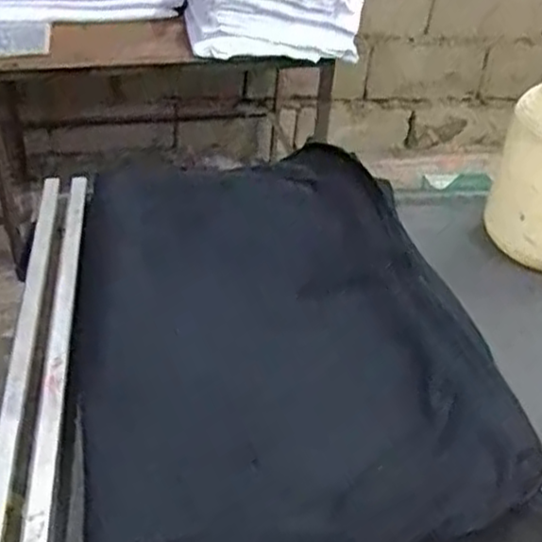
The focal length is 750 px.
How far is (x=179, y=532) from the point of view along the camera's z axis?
549 millimetres

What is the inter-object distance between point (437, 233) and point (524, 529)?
1.514 feet

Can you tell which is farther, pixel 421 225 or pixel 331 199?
pixel 421 225

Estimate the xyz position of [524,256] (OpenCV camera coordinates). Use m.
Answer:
(0.302, -0.018, 0.893)

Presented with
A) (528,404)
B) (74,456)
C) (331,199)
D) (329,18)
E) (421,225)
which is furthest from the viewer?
(329,18)

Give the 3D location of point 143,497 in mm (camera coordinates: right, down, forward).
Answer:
(-97, 172, 573)

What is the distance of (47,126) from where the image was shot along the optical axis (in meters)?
2.220

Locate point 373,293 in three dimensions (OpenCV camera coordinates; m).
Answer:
(0.101, 0.022, 0.736)

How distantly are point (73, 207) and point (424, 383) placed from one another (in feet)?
1.572

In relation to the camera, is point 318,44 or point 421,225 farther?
point 318,44

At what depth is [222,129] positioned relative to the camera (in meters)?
2.414

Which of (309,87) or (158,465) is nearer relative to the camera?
(158,465)

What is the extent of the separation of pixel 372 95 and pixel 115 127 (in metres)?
0.832

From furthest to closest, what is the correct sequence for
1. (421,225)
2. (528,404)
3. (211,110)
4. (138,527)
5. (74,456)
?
1. (211,110)
2. (421,225)
3. (528,404)
4. (74,456)
5. (138,527)

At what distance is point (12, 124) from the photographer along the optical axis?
2128mm

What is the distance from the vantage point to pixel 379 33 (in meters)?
2.299

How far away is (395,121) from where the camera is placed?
250.1 cm

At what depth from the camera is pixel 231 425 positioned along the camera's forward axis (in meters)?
0.621

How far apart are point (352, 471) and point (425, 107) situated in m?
2.103

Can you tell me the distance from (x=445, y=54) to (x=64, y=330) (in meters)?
2.002

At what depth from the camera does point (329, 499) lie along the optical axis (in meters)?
0.560

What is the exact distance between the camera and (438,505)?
54.0cm

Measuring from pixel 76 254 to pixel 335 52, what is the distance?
108.3cm
